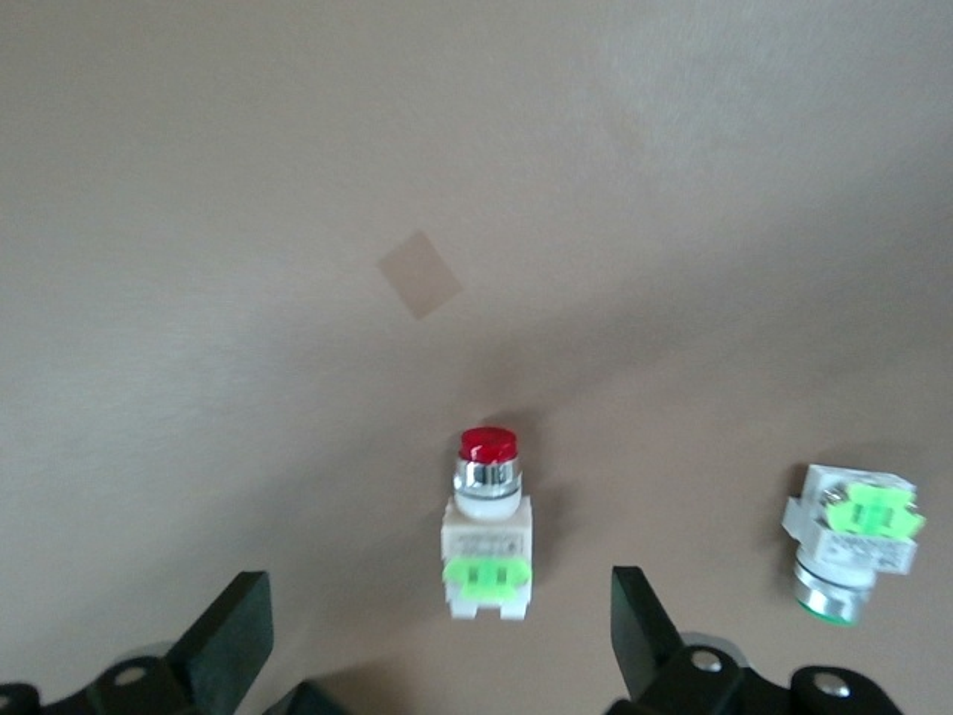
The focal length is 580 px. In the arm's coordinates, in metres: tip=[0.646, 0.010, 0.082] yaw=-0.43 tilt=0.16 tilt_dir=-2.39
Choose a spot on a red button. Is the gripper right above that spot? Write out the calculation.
Red button: at (487, 525)
Spot straight below the gripper: (466, 476)
Gap right in the picture ~ 0.009 m
Gap up in the picture ~ -0.021 m
Picture right, in the arm's axes = (cos(yaw), sin(yaw)) = (cos(-0.43), sin(-0.43)) = (0.909, -0.417)
Picture up, in the arm's axes = (-sin(yaw), cos(yaw)) = (0.417, 0.909)
Move = gap right * picture right + gap up * picture up = 0.009 * (0.909, -0.417) + (-0.021) * (0.417, 0.909) = (-0.001, -0.023) m
New position = tip + move = (0.646, 0.010) + (-0.001, -0.023) = (0.645, -0.013) m
Distance to move = sqrt((-0.001)**2 + (-0.023)**2) = 0.023 m
Lined up (within 0.02 m)? 0.023 >= 0.02, so no
